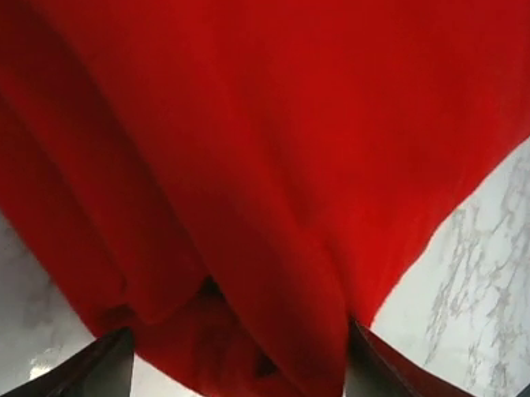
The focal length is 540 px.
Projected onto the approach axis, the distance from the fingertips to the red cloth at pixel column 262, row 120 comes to 4.1 centimetres.
